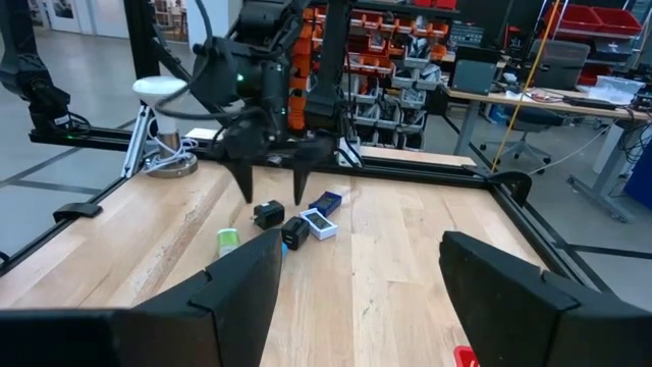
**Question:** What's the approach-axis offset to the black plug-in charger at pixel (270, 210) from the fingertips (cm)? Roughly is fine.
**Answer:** 37 cm

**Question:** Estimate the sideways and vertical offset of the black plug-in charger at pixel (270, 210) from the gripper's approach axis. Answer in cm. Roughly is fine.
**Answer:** 10 cm left, 16 cm down

